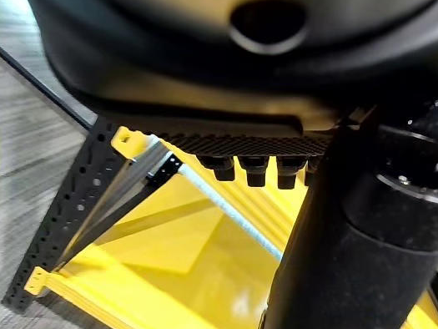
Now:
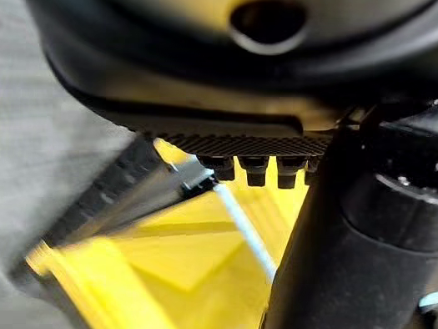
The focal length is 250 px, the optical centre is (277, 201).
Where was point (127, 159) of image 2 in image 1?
[86, 163]
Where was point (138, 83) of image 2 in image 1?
on the gripper
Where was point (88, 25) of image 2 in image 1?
on the gripper
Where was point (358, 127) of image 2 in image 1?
on the gripper
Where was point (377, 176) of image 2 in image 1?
on the gripper
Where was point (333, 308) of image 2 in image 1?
on the gripper
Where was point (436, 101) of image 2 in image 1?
on the gripper
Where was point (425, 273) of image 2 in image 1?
on the gripper
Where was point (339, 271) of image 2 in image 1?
on the gripper
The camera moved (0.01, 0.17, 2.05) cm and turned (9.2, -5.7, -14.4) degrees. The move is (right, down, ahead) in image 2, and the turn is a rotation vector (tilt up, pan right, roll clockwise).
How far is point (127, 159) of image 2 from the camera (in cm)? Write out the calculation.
In image 1: (86, 163)
Lens distortion: small
Without the rotation = (86, 163) rotated by (-9.2, 5.7, 14.4) degrees = (135, 165)
Parallax in x = 135 - 127 = 8 px, too small to triangulate
Depth ≈ 29.1 cm
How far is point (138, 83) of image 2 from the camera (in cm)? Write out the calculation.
In image 1: it moves with the camera, so can't triangulate
Depth ≈ 5.0 cm
